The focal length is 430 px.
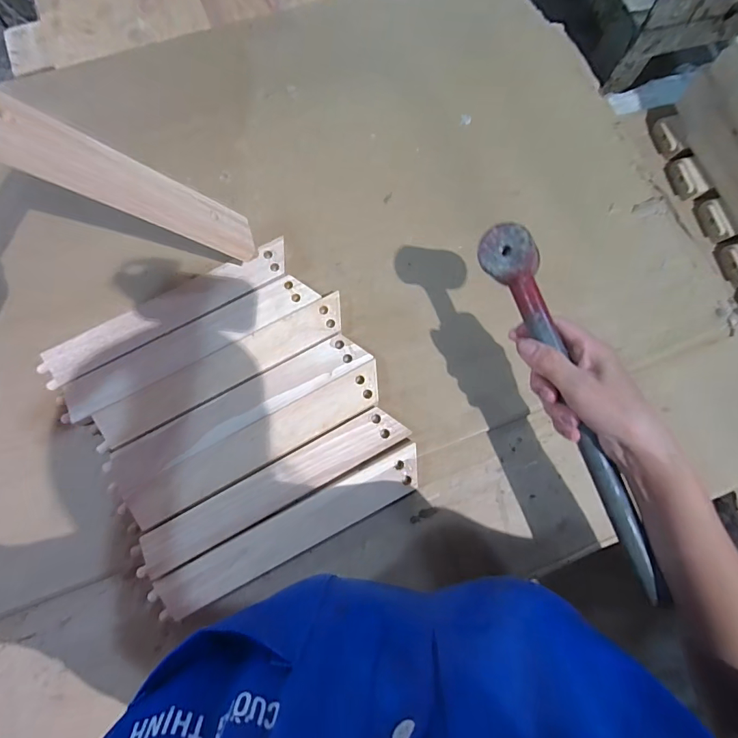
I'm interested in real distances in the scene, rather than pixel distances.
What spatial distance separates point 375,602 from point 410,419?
0.764ft

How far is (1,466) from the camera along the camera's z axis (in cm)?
44.9

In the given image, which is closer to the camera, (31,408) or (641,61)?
(31,408)

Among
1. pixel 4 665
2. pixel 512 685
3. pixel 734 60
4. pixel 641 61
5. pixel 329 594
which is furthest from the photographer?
pixel 641 61

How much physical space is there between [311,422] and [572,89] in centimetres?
53.3

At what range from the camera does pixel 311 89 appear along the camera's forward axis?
1.837 feet

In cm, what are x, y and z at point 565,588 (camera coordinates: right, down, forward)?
(23.1, 25.8, 51.1)

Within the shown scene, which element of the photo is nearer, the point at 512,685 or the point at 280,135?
the point at 512,685

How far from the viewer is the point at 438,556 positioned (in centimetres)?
44.3

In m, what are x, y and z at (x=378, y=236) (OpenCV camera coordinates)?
(0.012, -0.159, 0.520)

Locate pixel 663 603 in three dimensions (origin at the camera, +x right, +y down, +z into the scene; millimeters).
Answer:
(218, 173, 320)

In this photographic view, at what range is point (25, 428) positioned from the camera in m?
0.458

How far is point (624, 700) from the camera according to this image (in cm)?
20.1

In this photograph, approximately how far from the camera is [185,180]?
0.517m

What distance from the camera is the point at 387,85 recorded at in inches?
22.07

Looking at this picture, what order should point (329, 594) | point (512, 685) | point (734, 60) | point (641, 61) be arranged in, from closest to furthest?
1. point (512, 685)
2. point (329, 594)
3. point (734, 60)
4. point (641, 61)

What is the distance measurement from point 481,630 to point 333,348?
0.304 m

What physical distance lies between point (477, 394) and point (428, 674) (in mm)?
306

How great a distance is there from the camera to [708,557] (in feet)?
0.949

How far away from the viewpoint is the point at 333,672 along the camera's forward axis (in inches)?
8.48

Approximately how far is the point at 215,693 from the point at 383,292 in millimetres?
394

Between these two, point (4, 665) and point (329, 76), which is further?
point (329, 76)

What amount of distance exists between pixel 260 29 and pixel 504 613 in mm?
716
